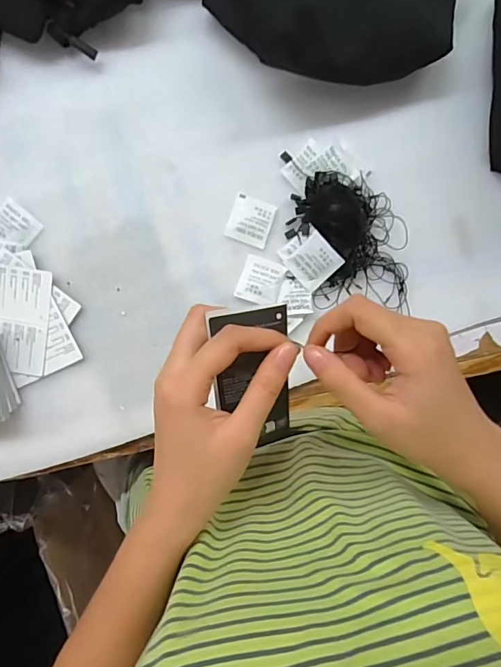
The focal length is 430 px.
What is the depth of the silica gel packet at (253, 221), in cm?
40.6
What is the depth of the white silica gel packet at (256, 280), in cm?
40.8
